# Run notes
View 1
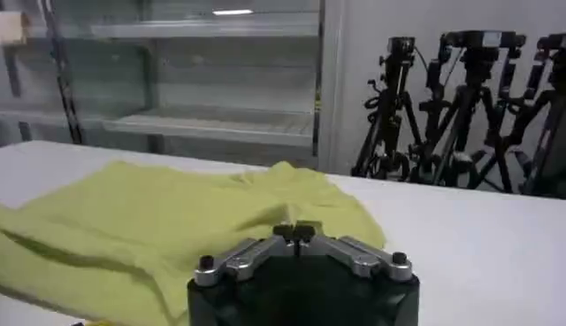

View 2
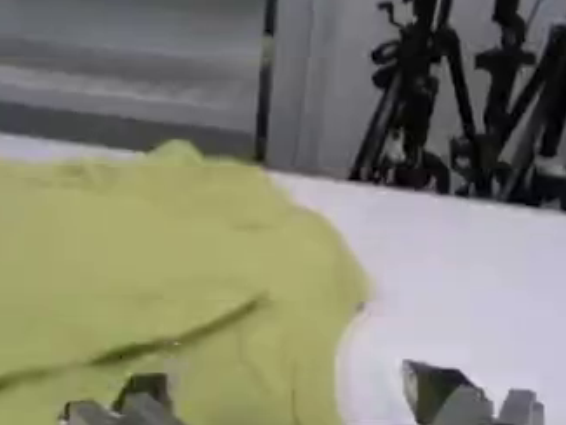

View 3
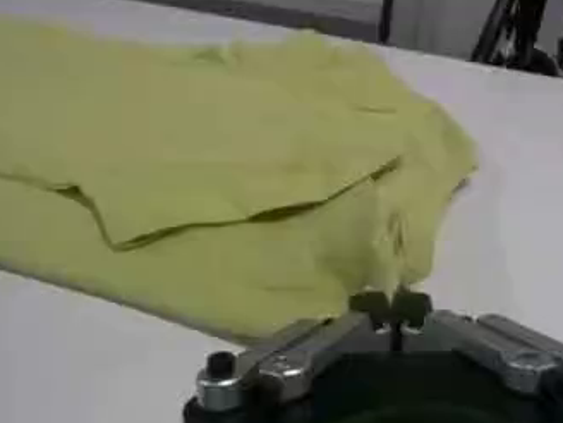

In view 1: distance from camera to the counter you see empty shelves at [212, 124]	116 centimetres.
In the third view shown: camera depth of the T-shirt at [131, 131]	39 centimetres.
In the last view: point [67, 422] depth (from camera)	21 centimetres.
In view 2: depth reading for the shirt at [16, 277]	33 centimetres.
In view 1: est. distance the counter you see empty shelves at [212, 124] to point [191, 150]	45 centimetres.
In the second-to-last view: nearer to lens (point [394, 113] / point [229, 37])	Point [394, 113].
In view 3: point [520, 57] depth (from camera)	99 centimetres.
